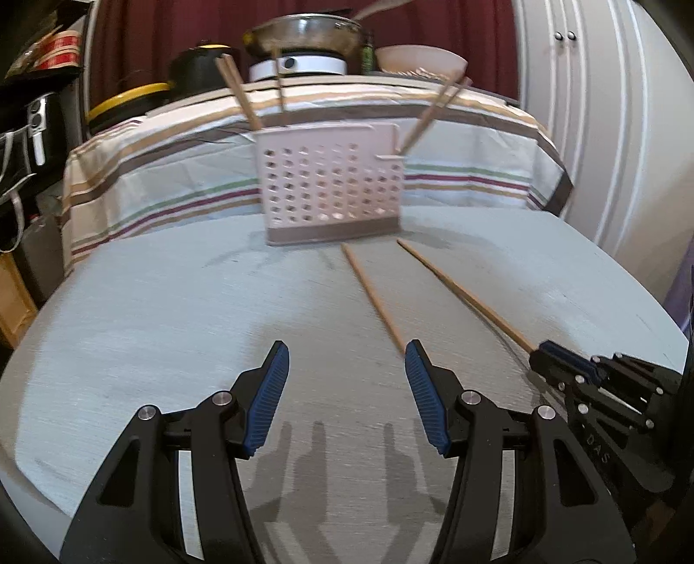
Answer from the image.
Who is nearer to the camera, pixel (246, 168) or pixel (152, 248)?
Pixel (152, 248)
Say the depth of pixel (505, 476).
106 mm
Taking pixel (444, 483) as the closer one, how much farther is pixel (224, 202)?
387 mm
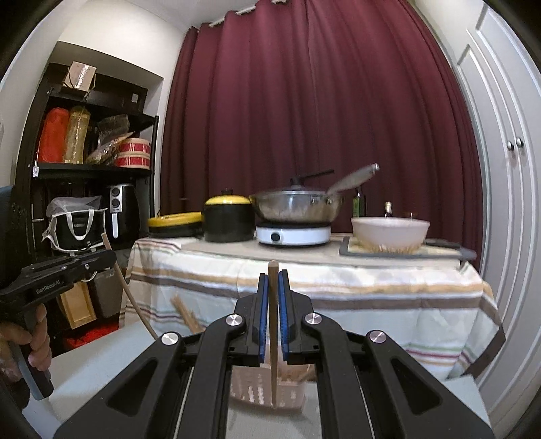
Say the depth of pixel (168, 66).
1034 mm
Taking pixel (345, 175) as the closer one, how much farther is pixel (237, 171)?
221 mm
